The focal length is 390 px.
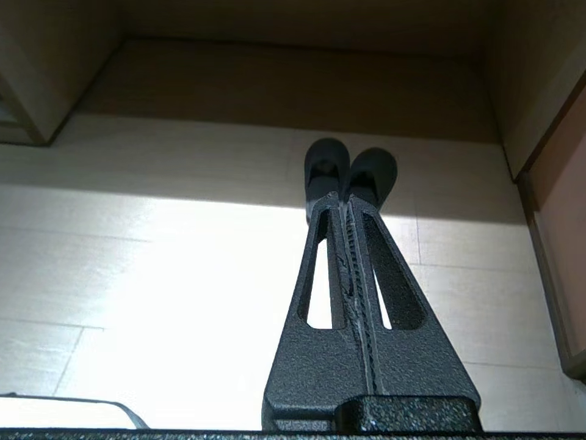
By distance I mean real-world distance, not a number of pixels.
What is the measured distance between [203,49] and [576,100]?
3.373 ft

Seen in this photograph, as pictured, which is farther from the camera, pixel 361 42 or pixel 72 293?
pixel 361 42

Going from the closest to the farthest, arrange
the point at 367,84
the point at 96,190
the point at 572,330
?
the point at 572,330
the point at 96,190
the point at 367,84

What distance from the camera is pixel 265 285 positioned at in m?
0.787

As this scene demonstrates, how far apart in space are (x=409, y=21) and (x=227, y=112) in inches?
23.86

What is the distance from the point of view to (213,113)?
108.1 centimetres

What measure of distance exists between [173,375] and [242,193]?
0.416 m

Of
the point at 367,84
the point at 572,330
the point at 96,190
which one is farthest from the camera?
the point at 367,84

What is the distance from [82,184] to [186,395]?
22.23 inches

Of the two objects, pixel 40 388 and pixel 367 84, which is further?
pixel 367 84

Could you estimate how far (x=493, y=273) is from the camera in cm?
78.8

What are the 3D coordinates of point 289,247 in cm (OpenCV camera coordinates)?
(-0.8, 5.9, 83.7)

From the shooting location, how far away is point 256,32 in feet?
4.075

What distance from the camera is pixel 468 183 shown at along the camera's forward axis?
36.60 inches

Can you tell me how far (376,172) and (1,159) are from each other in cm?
91.2

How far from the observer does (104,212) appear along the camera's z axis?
2.944 ft

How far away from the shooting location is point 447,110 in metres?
1.079

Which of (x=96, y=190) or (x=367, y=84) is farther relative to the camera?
(x=367, y=84)

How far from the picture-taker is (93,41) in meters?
1.151

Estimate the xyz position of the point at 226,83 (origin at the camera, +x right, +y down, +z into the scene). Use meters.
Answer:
(-0.194, -0.396, 1.153)

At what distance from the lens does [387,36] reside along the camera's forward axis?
119.6cm

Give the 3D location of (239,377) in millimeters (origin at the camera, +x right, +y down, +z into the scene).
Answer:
(-92, 273, 686)

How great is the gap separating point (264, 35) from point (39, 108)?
0.663 metres
